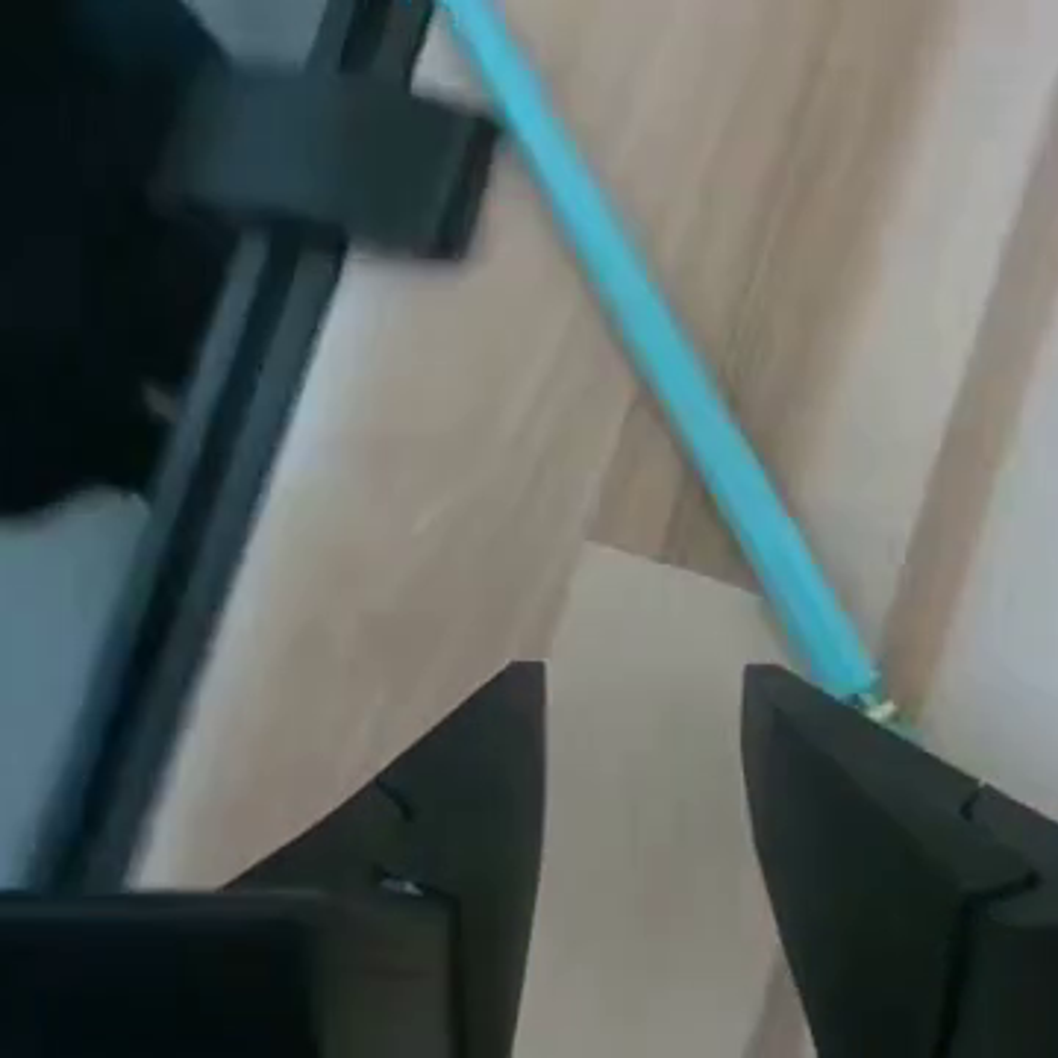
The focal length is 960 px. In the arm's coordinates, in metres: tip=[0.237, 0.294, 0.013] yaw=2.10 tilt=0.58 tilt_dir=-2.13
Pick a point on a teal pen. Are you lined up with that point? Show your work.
Teal pen: pixel (809, 612)
Going straight down, the gripper lands at: (686, 692)
Error right in the image: about 0.017 m
Error up in the image: about 0.011 m
Image right, in the arm's axes = (cos(yaw), sin(yaw)) = (cos(2.10), sin(2.10)) = (-0.505, 0.863)
Image up, in the arm's axes = (-sin(yaw), cos(yaw)) = (-0.863, -0.505)
Move = error right * image right + error up * image up = 0.017 * (-0.505, 0.863) + 0.011 * (-0.863, -0.505) = (-0.018, 0.009) m
Goal = tip + move = (0.237, 0.294) + (-0.018, 0.009) = (0.219, 0.303) m
Length of the move = sqrt((-0.018)^2 + 0.009^2) = 0.02012 m
Lined up (within 0.02 m)? 0.02012 >= 0.02, so no
